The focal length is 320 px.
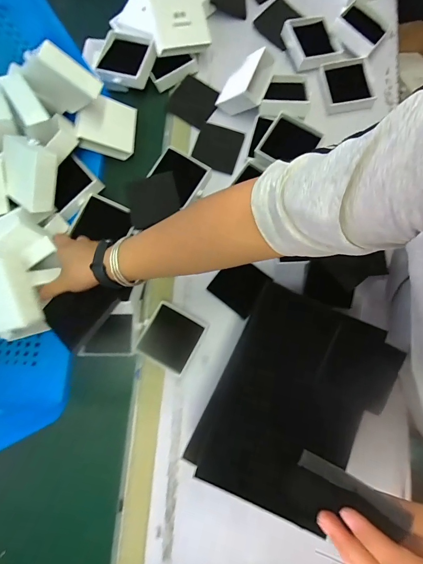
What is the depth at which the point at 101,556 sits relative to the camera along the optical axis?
2.088 ft

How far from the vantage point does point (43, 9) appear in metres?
0.40

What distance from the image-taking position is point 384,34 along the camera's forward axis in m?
0.55

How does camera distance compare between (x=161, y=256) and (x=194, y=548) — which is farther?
(x=194, y=548)

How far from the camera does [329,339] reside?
43.2 cm

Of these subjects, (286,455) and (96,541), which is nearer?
(286,455)

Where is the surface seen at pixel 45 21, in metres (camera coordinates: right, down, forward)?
(-0.222, -0.352, 0.416)

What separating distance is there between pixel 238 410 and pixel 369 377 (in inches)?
6.72

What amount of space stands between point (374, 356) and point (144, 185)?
435 mm

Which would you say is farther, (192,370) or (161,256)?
(192,370)

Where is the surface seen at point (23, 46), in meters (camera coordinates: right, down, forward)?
(-0.270, -0.344, 0.456)

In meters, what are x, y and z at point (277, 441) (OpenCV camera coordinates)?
(0.085, 0.193, 0.424)

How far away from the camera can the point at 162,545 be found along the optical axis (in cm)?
55.2

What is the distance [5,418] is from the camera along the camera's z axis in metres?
0.49

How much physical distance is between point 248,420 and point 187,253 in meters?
0.23

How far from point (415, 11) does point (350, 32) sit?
626mm

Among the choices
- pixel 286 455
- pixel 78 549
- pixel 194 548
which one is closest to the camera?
pixel 286 455

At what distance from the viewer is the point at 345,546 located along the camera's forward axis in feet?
0.87

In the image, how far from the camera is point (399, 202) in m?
0.20

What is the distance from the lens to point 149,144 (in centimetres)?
62.8

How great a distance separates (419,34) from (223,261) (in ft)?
3.58

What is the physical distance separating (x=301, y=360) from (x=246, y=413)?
0.10m

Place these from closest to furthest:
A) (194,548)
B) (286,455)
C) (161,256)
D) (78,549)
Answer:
(161,256) < (286,455) < (194,548) < (78,549)
